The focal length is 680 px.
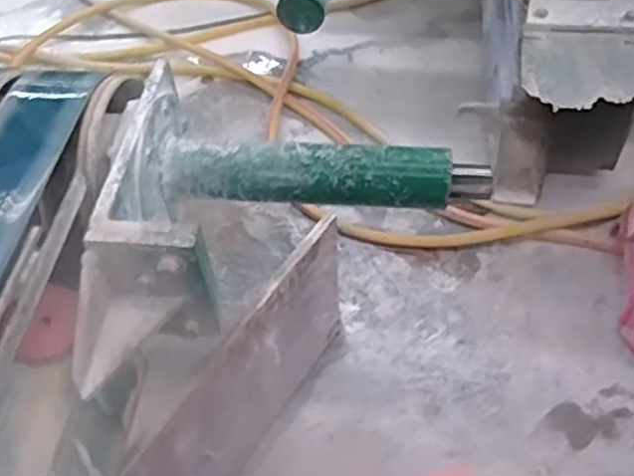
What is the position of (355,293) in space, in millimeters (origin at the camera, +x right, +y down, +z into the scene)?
(88, 123, 1608)

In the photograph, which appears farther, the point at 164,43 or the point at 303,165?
the point at 164,43

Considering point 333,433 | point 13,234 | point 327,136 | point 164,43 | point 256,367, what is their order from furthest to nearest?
1. point 164,43
2. point 327,136
3. point 333,433
4. point 256,367
5. point 13,234

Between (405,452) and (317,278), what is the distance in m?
0.368

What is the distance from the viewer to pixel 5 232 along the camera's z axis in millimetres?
755

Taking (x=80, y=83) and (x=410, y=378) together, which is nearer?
(x=80, y=83)

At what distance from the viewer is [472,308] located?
1.562m

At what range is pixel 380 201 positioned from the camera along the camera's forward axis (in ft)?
3.156

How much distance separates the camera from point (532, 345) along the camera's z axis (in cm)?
151.7

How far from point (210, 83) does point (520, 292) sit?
1.130 metres

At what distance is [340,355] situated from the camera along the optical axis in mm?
1500

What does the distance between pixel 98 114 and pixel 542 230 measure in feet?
3.775

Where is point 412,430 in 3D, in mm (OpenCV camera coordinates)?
(183, 368, 1373)

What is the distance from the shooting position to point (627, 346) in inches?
58.49

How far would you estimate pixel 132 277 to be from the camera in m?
0.835

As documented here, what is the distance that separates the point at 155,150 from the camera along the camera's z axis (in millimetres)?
966

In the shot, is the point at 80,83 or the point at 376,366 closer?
the point at 80,83

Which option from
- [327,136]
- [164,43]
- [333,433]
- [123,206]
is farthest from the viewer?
[164,43]

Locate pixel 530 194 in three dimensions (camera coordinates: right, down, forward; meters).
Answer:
(0.514, -0.109, 1.657)

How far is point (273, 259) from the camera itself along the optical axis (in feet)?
5.513

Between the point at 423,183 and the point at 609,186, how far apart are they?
1.080 m

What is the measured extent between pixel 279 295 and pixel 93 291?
15.93 inches

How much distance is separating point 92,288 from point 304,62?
4.667ft
